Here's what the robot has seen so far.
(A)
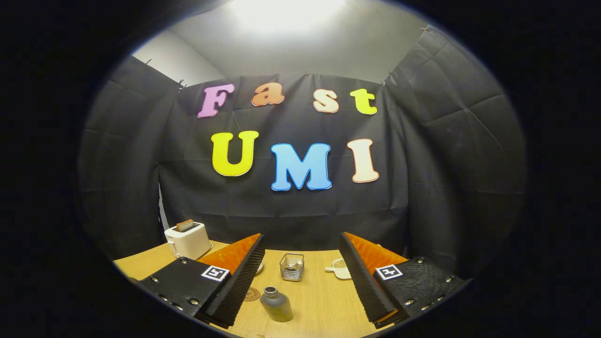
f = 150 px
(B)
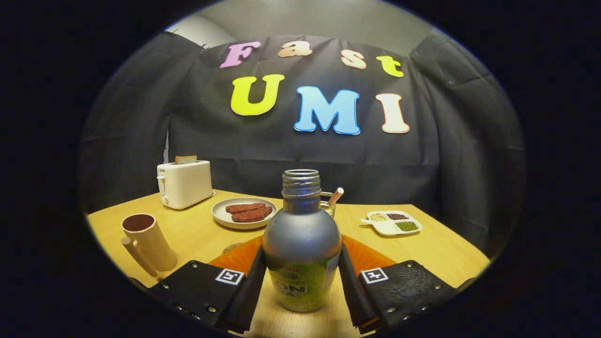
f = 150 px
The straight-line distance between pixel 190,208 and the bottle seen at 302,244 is 20 inches.
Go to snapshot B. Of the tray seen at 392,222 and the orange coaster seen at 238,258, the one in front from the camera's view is the orange coaster.
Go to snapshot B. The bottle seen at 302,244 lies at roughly 4 inches from the camera.
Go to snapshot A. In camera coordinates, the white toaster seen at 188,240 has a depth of 17 inches.
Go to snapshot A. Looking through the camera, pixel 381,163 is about 34 inches away.
